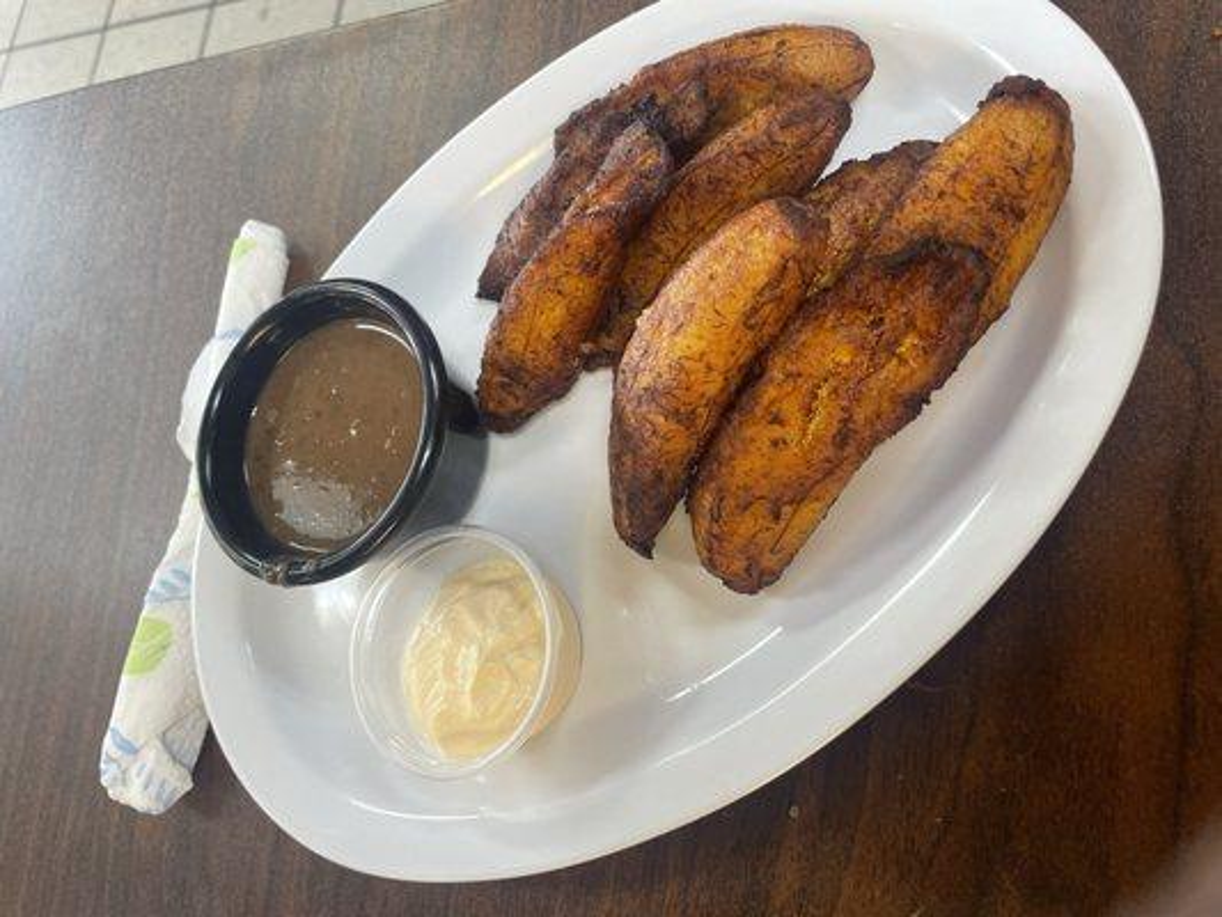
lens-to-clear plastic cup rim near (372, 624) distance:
16.4 inches
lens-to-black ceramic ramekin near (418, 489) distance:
15.7 inches
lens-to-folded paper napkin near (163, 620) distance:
18.3 inches
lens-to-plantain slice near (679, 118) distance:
15.6 inches
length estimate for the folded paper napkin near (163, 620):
6.8 inches
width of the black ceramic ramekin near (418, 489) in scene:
3.0 inches
